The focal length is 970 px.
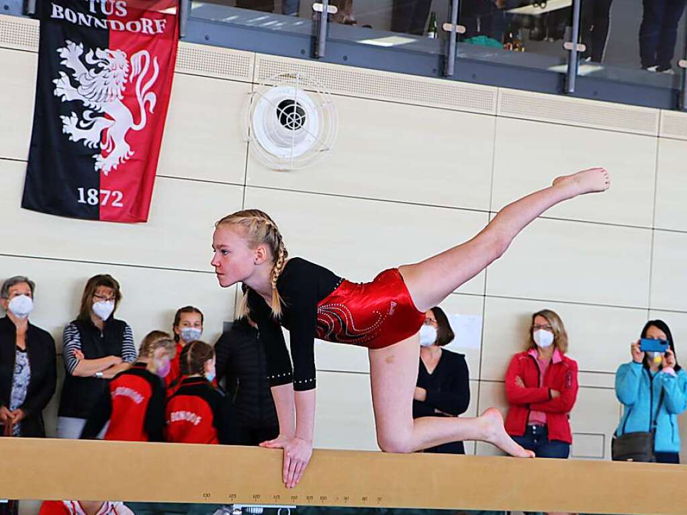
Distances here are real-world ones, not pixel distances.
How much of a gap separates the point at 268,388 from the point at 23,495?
382 centimetres

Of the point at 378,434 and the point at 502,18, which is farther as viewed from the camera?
the point at 502,18

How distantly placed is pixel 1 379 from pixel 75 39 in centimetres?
273

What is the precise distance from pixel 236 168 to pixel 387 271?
155 inches

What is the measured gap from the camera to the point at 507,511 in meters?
4.14

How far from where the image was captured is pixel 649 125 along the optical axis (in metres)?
9.41

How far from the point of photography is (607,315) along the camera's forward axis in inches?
363

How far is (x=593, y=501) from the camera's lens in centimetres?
418

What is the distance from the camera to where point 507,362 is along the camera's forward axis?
8906 millimetres

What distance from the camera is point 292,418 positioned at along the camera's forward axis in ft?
14.3

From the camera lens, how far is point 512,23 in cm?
880

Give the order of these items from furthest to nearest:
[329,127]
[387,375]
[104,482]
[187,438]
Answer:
[329,127]
[187,438]
[387,375]
[104,482]

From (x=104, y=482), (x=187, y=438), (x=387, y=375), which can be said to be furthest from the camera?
(x=187, y=438)

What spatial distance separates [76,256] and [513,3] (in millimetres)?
4358

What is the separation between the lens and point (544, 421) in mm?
8391

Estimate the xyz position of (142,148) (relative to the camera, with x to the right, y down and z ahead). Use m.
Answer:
(-1.63, -0.89, 7.89)

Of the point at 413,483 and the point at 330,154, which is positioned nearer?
the point at 413,483

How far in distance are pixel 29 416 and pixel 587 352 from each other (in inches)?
197

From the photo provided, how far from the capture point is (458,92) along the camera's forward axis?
884cm

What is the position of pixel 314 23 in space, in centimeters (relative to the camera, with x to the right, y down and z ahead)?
(-25, -201, 834)

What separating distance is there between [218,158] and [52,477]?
4.85 meters

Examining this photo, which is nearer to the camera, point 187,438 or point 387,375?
point 387,375

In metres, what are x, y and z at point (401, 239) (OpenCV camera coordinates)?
(0.52, -0.16, 8.64)
